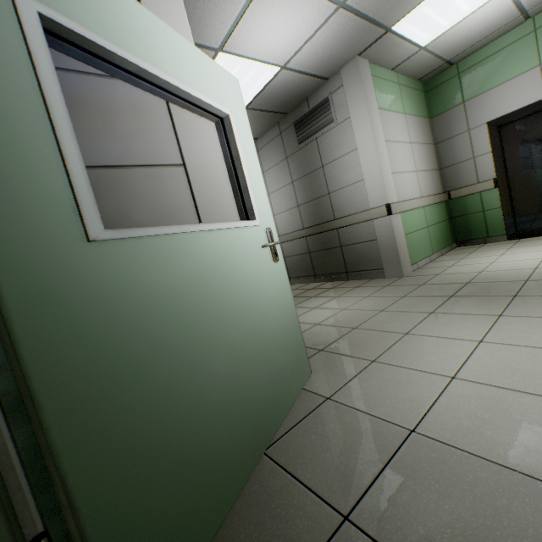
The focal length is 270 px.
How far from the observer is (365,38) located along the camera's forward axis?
356cm

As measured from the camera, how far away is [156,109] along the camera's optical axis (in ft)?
5.42

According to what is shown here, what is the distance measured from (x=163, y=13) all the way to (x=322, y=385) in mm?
2577

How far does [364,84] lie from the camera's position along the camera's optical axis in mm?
3947

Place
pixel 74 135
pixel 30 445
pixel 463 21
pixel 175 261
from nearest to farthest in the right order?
pixel 30 445, pixel 74 135, pixel 175 261, pixel 463 21

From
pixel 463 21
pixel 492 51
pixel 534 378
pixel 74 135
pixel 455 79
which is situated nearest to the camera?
pixel 74 135

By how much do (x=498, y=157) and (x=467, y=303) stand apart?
3.81 m

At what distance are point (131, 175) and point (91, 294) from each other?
104cm

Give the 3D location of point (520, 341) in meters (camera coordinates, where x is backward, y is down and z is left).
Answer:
(-1.70, 0.44, -1.57)

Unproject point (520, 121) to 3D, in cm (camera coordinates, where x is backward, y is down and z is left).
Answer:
(-449, -248, -413)

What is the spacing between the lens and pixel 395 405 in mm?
1422

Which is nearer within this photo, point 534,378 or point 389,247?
point 534,378

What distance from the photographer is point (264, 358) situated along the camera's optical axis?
1.43 meters

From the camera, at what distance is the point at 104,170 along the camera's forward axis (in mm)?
1462

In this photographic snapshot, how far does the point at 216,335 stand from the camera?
3.75ft

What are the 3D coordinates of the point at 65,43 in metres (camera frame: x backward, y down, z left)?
(-0.86, -0.72, 0.65)

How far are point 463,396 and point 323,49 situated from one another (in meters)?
4.18

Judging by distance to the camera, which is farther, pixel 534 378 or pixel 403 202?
pixel 403 202

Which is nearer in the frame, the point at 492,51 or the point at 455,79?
the point at 492,51

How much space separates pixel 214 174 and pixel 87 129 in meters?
0.71

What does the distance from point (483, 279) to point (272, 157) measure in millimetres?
4366

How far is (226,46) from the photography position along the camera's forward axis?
3.09m

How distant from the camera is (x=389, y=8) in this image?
3154 mm
